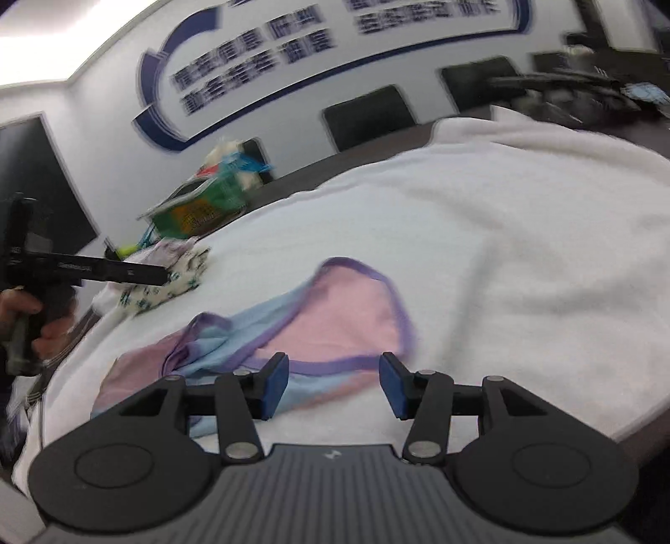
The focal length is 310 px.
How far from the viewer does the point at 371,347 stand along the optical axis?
20.8 cm

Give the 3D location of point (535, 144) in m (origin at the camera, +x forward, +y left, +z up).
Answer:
(0.398, -0.328, 0.229)

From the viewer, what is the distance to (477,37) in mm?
1860

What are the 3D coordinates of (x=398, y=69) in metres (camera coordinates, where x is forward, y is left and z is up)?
(2.084, -0.517, 1.761)

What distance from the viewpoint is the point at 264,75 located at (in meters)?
2.11

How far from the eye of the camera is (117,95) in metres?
2.02

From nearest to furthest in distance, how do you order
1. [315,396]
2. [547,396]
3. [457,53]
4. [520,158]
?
[547,396]
[315,396]
[520,158]
[457,53]

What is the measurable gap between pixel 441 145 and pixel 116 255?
994mm

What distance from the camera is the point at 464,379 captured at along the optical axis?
0.17 meters

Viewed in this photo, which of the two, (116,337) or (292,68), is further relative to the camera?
(292,68)

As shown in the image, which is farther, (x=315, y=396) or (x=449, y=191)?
(x=449, y=191)

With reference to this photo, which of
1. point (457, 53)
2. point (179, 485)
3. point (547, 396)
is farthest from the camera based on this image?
point (457, 53)

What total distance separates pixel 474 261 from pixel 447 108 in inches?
101.96

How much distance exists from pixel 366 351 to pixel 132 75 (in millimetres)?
3250

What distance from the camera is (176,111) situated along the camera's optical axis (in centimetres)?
221.1

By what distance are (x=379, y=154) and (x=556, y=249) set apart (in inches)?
25.18

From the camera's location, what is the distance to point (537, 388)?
14.0 centimetres

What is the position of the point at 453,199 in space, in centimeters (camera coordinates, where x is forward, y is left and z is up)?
(36.7, -15.0, 10.8)

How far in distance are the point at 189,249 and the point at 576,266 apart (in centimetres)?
55.7

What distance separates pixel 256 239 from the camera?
1.843ft

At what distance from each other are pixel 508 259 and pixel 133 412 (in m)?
0.27

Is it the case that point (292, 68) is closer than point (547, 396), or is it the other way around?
point (547, 396)

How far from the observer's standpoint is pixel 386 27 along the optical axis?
189.1cm
